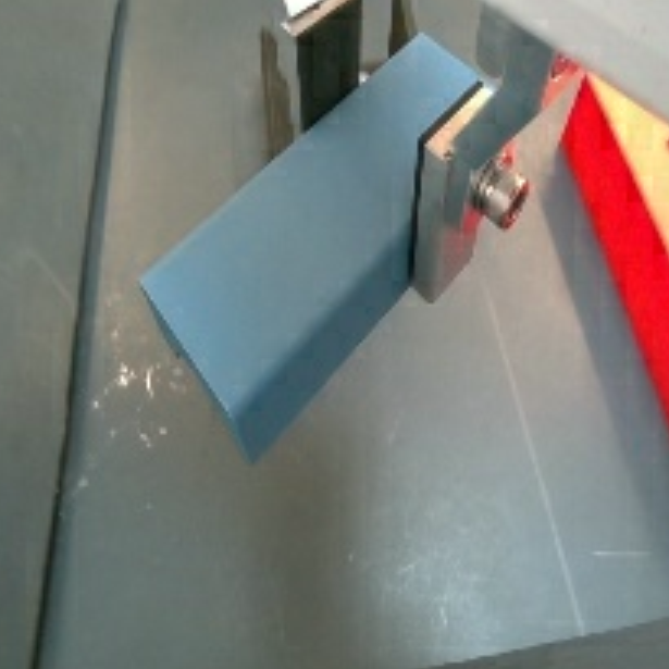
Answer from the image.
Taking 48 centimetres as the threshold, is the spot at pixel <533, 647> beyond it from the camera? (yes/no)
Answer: No.
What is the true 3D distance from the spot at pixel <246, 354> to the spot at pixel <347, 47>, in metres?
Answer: 0.074 metres.
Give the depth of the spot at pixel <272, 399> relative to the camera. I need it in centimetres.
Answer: 12.1 centimetres.
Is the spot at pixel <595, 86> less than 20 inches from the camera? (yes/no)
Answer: Yes.
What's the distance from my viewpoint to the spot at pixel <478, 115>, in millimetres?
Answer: 108 millimetres.
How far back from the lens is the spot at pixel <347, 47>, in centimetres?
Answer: 14.4 centimetres.
